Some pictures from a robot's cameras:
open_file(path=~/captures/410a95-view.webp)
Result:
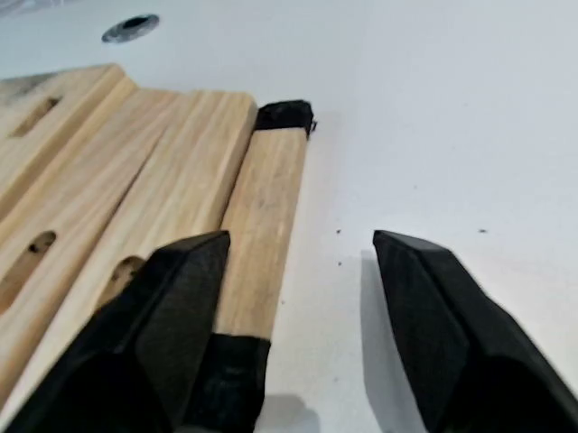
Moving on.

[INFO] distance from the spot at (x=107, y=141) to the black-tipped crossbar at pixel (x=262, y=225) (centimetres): 9.2
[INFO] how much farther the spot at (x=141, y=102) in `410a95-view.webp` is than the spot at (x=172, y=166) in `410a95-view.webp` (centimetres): 3.0
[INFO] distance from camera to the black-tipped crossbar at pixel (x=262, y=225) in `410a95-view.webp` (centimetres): 10.6
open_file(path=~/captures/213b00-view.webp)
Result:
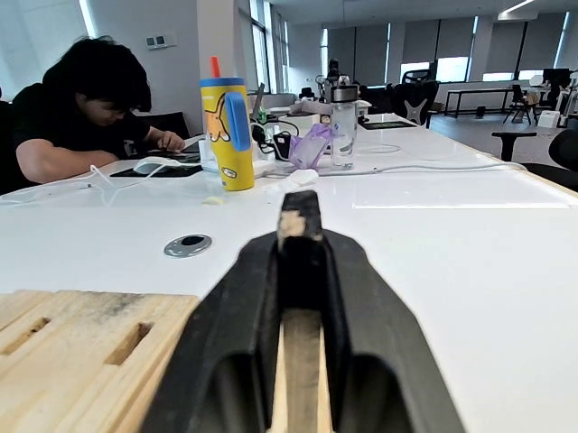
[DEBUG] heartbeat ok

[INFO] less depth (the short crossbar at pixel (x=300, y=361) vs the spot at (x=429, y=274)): short crossbar at pixel (x=300, y=361)
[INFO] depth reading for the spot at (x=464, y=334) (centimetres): 19.5
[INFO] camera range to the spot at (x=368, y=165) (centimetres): 64.9
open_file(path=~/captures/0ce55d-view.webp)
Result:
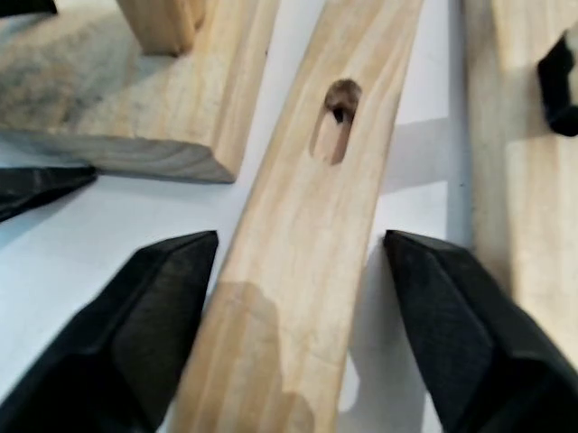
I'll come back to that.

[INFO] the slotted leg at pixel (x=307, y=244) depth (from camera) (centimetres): 7.9
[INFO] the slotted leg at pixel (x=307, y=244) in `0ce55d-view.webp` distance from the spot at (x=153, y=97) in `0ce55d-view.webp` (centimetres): 7.3
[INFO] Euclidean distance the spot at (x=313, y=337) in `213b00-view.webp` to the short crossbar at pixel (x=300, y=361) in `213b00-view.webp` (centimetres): 1.2
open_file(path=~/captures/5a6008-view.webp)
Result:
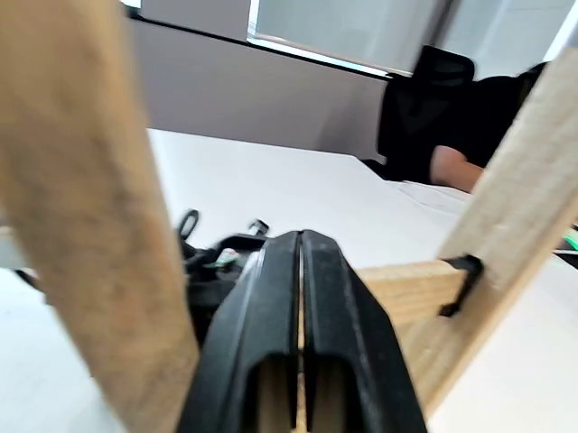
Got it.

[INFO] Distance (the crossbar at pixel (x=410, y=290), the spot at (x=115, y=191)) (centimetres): 11.5
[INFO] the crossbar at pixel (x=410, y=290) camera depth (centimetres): 12.0
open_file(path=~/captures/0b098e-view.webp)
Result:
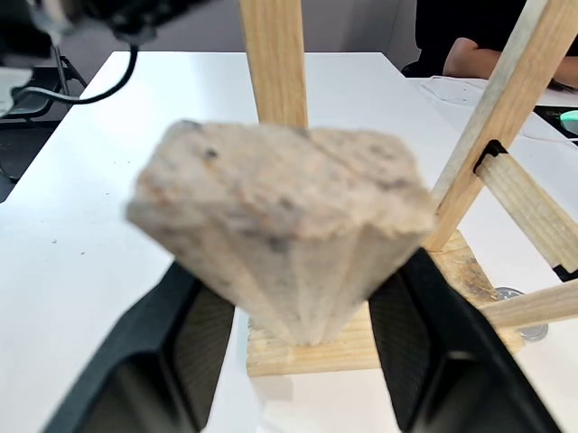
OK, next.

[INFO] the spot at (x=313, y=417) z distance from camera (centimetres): 20.6
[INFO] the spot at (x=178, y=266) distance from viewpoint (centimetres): 6.7
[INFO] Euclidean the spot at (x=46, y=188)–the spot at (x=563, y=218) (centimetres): 51.3
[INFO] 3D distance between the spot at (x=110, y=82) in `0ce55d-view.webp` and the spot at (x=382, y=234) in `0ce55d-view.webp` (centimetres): 11.2
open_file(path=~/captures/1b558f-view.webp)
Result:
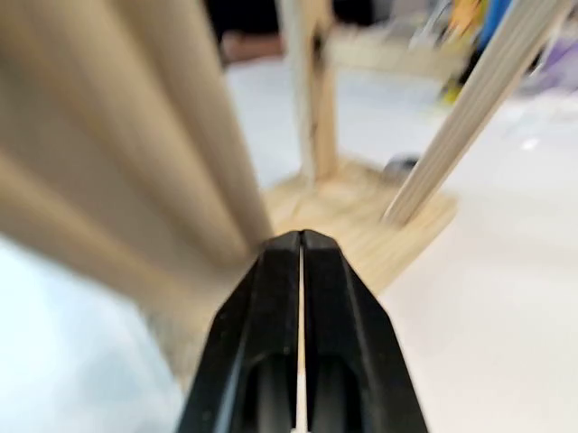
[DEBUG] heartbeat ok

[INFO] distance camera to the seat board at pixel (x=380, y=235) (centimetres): 22.4
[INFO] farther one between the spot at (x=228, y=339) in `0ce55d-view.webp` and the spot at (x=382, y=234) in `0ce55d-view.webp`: spot at (x=382, y=234) in `0ce55d-view.webp`
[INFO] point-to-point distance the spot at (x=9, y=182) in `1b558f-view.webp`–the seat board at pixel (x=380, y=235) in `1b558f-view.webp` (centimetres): 21.2
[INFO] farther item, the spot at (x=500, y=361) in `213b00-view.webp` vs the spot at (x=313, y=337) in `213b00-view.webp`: spot at (x=500, y=361) in `213b00-view.webp`
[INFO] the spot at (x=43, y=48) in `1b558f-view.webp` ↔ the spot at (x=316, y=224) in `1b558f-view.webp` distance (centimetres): 20.2
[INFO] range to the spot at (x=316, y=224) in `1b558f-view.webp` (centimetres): 24.3
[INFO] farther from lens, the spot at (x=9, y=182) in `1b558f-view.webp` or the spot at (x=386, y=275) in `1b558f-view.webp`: spot at (x=386, y=275) in `1b558f-view.webp`
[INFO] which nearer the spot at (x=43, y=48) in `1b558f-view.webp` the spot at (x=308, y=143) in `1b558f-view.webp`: spot at (x=43, y=48) in `1b558f-view.webp`
